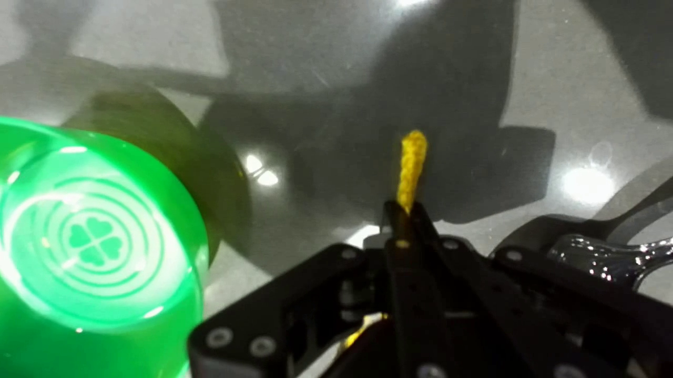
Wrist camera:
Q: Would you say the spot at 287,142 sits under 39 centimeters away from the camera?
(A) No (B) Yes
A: B
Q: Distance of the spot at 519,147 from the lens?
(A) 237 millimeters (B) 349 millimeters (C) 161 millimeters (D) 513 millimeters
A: C
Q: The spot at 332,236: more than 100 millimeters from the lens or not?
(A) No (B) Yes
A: B
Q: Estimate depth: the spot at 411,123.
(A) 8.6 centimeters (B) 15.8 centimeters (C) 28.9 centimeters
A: B
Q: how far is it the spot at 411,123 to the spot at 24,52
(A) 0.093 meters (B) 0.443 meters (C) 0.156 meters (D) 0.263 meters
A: C
